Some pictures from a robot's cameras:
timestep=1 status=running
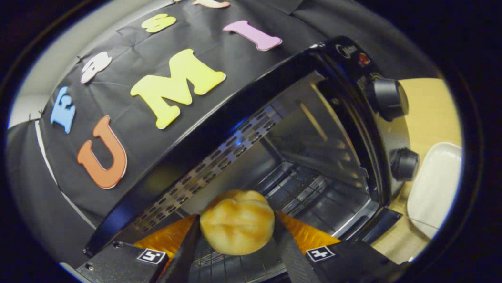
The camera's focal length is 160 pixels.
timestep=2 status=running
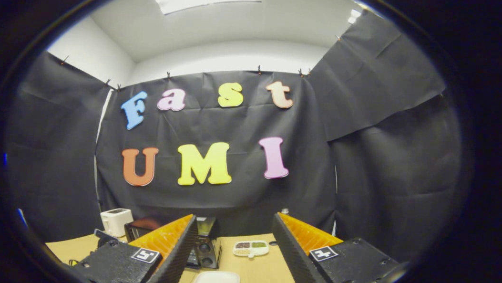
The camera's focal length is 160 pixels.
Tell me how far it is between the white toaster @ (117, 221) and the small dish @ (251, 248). 72.8cm
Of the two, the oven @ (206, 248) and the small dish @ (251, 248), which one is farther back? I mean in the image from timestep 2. The small dish
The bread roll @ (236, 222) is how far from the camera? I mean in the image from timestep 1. 10.7cm
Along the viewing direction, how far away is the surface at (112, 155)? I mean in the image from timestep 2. 77.8cm
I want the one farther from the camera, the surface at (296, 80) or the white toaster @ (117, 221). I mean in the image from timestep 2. The surface at (296, 80)
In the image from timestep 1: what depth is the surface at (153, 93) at 49.3cm
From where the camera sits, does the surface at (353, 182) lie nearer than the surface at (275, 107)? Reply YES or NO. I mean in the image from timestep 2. YES
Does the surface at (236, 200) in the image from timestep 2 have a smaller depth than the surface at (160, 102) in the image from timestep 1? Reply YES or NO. NO
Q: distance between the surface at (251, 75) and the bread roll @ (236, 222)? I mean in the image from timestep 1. 58.0cm
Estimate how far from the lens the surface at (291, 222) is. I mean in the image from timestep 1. 11.6cm
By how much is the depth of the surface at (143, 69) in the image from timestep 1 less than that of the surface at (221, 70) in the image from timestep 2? 74.0cm
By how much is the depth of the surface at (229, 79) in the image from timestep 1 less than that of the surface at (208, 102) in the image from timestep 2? 50.6cm
